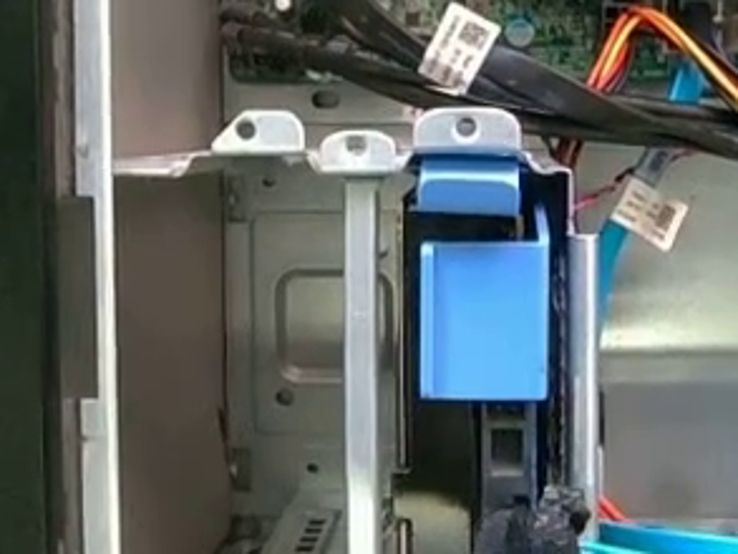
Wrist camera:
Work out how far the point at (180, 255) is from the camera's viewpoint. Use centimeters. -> 27.5
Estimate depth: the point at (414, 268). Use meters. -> 0.168
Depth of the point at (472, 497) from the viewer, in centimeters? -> 17.4
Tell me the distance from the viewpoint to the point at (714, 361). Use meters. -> 0.318
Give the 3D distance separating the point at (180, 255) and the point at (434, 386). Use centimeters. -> 12.7
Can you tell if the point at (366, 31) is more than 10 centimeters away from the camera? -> Yep.
